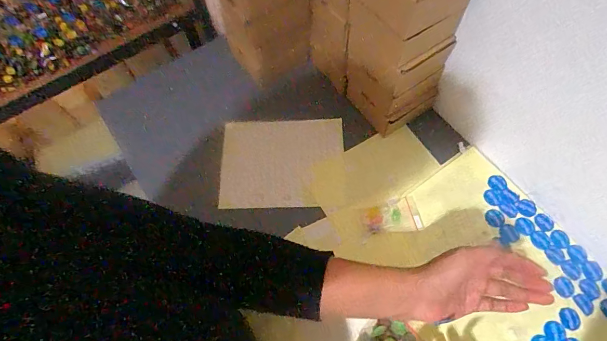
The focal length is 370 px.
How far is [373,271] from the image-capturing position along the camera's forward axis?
0.395 m

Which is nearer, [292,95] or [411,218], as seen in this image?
[411,218]

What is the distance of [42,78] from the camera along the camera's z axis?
2.953ft

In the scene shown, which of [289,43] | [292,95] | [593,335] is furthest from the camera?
[292,95]

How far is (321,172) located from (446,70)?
0.247 m

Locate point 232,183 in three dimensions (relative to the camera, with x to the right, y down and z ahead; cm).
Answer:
(-11.4, 2.0, 59.3)

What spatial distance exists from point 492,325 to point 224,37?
60.1 centimetres

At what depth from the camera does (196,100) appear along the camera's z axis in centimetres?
70.6

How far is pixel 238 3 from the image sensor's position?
0.567m

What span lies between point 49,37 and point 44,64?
0.214 ft

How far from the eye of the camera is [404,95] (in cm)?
55.0

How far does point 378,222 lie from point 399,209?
0.127 feet

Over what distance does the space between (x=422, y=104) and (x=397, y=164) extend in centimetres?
10.5

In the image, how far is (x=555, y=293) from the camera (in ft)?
1.661

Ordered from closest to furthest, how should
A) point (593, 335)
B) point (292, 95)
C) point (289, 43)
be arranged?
point (593, 335)
point (289, 43)
point (292, 95)

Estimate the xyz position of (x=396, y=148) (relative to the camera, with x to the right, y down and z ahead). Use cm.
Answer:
(15.3, -3.7, 61.1)

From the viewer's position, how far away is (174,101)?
709mm

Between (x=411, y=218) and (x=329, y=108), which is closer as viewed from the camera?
(x=411, y=218)

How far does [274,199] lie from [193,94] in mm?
275

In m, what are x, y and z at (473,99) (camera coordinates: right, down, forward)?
(0.261, -0.109, 0.566)

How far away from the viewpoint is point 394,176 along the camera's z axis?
58.9 centimetres

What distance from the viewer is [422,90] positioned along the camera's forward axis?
22.36 inches

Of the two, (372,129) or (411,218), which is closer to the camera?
(411,218)
